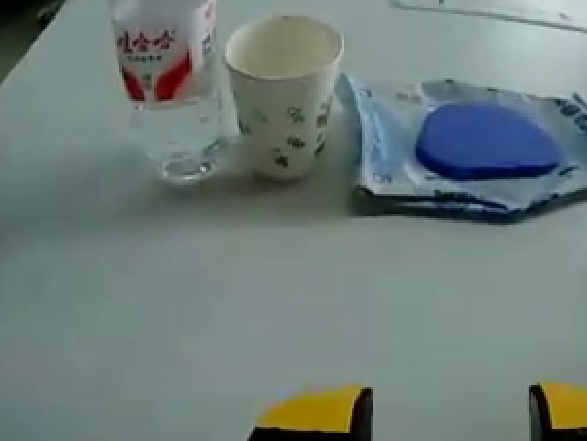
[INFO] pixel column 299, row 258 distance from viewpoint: 234 mm
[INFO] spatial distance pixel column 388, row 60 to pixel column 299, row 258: 226 mm
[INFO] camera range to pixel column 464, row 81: 347 mm
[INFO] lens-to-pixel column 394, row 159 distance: 268 mm
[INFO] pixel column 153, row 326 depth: 211 mm
